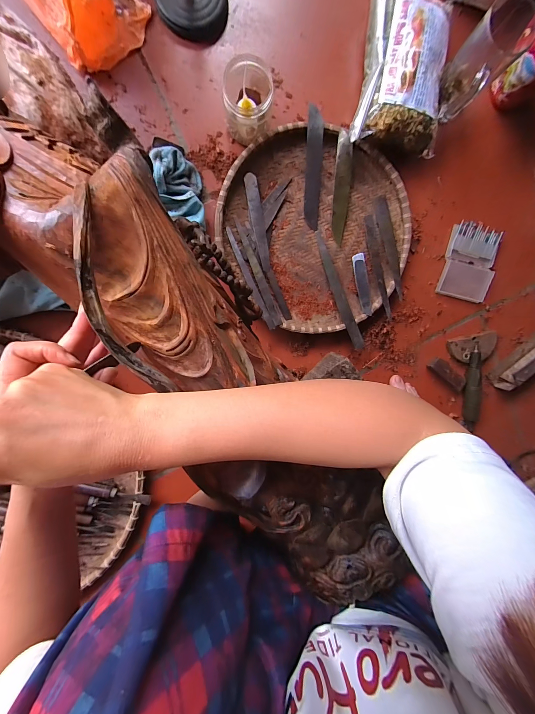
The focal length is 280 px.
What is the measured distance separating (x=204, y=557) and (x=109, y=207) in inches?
12.00

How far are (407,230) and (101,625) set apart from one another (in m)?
0.64

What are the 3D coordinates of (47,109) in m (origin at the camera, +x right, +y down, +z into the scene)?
(-0.255, -0.285, 0.318)

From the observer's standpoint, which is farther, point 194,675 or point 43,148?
point 43,148

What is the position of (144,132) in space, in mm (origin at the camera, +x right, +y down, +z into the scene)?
(-202, -367, 452)

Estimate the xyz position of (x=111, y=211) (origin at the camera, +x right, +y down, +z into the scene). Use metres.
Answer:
(-0.119, -0.110, 0.209)

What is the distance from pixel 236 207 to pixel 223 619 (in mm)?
524

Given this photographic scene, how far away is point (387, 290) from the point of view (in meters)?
0.51

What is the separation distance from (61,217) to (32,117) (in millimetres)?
236

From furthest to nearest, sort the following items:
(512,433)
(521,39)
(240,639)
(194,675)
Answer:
(512,433) → (521,39) → (240,639) → (194,675)

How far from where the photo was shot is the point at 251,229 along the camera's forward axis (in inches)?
18.78

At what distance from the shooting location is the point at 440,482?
181 mm

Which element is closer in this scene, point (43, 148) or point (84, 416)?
point (84, 416)

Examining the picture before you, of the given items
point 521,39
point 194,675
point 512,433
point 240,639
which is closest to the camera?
point 194,675

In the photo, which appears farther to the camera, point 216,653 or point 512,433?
point 512,433

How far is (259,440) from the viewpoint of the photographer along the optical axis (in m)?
0.20

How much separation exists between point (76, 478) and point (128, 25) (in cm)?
64.3

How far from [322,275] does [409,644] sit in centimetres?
47.7

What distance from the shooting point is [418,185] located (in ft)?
1.73

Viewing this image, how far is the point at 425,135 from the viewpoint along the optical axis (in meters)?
0.45

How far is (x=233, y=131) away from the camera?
1.499 feet

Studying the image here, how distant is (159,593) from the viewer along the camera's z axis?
177 mm

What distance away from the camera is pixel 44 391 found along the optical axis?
167 millimetres
